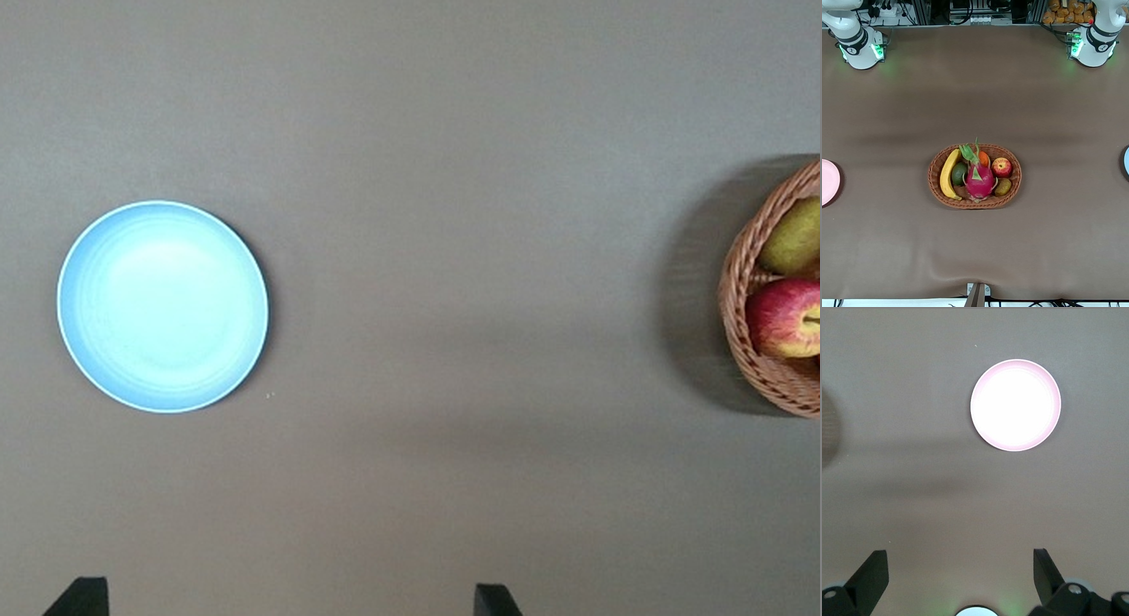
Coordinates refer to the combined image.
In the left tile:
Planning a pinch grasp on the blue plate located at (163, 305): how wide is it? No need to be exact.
0.20 m

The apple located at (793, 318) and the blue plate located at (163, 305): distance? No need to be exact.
0.57 m

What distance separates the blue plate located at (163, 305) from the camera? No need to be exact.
0.60 m

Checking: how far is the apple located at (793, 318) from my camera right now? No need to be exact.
0.53 m

